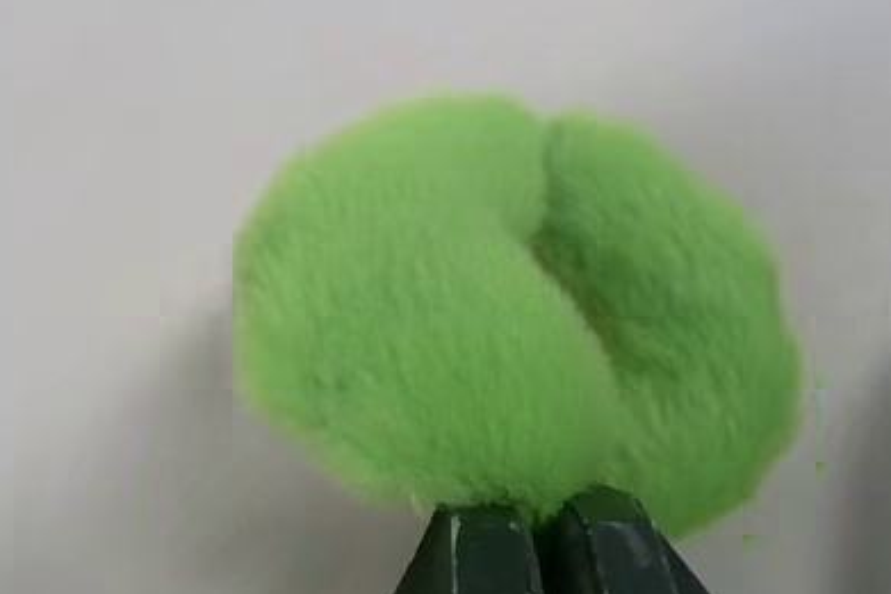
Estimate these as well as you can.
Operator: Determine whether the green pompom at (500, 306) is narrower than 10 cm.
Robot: yep
